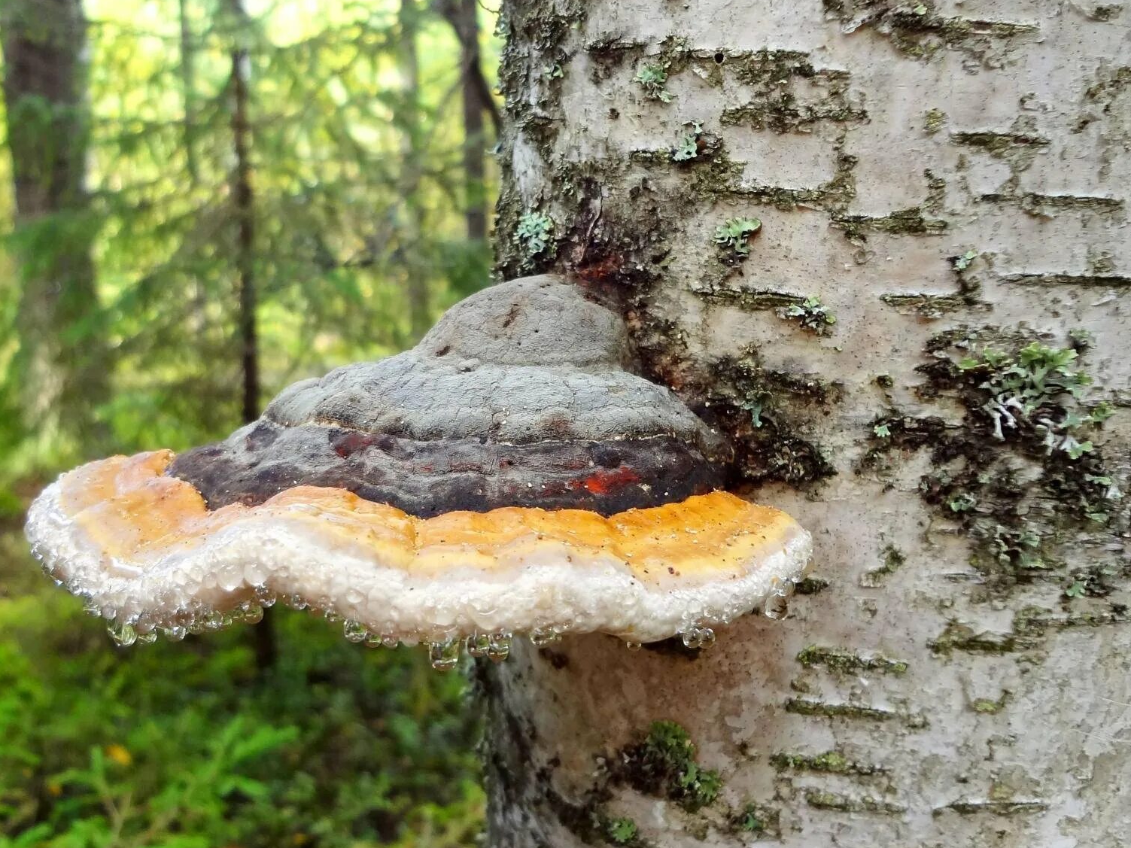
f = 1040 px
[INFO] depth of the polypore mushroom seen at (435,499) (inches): 8.3
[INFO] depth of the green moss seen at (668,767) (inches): 10.3
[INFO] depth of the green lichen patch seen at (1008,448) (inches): 9.0
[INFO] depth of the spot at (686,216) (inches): 9.9
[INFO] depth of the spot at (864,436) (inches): 9.3
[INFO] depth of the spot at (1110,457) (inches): 9.0
